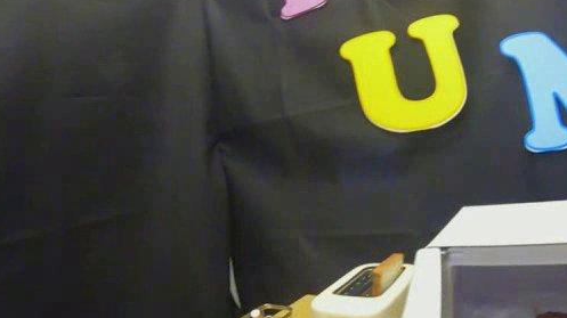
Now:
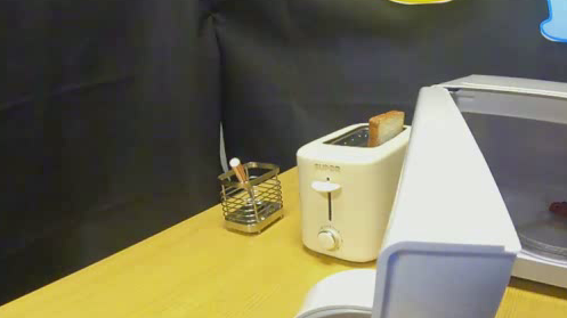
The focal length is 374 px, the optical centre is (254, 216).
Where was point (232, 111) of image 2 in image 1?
[240, 244]
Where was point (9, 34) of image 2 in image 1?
[28, 160]
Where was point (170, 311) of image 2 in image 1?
out of view
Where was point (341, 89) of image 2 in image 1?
[342, 217]
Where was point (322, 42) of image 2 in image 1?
[322, 173]
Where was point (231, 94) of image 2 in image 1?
[238, 221]
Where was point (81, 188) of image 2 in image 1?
[100, 314]
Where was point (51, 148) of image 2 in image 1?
[72, 276]
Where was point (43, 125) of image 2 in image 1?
[64, 254]
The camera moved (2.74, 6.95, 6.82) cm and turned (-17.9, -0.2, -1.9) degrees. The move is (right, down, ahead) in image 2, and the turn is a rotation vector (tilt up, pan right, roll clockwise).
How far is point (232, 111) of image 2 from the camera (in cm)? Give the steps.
Match in image 1: (240, 244)
Lens distortion: too large to triangulate
Depth by eye ≈ 103.9 cm
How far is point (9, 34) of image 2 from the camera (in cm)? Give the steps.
Match in image 1: (28, 160)
Lens distortion: too large to triangulate
Depth by eye ≈ 58.9 cm
